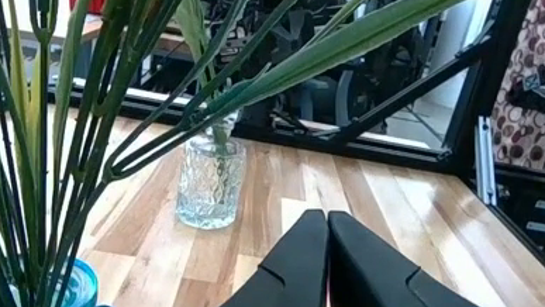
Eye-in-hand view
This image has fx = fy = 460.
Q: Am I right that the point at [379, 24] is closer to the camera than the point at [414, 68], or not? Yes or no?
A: Yes.
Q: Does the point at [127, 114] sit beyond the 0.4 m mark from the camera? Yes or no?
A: Yes.
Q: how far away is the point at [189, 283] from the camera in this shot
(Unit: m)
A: 0.395
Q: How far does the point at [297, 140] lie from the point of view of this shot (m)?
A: 0.781
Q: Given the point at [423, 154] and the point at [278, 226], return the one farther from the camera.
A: point at [423, 154]
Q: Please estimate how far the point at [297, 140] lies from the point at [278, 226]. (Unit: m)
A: 0.289
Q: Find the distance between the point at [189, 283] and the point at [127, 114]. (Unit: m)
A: 0.444
